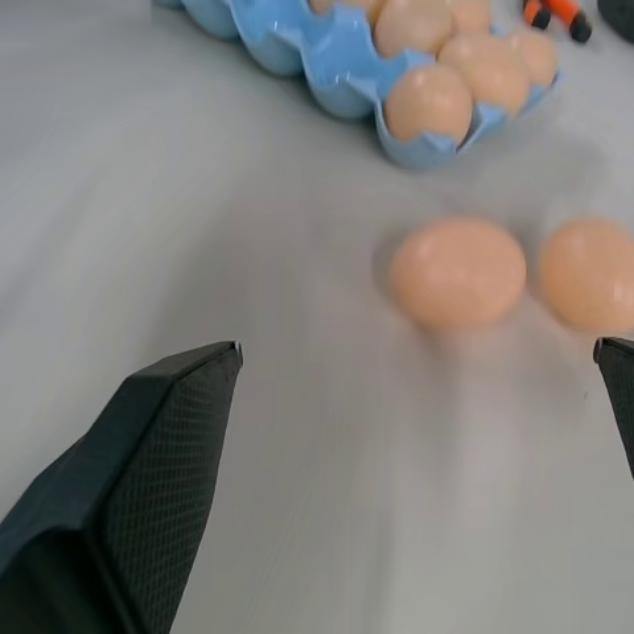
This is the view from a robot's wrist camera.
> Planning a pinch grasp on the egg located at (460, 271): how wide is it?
I'd put it at 5.4 cm.
